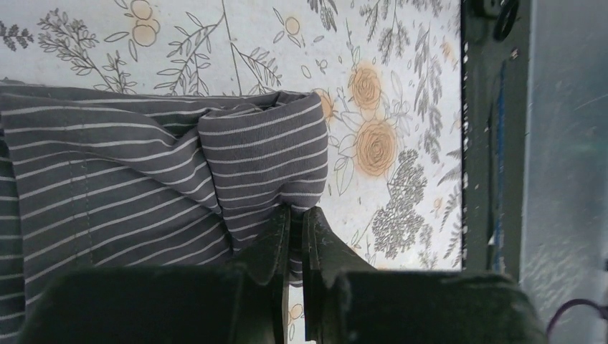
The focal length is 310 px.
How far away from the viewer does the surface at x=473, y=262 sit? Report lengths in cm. Approximately 31.3 cm.
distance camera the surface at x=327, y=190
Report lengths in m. The depth is 0.198 m.
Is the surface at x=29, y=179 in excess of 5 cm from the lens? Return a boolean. True
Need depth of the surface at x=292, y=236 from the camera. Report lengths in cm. Somewhere near 12.3 cm.
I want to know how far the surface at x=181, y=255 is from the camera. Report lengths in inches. The surface at x=181, y=255 sits about 5.4 in away.
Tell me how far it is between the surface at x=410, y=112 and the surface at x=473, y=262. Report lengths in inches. Estimated: 7.2 in.
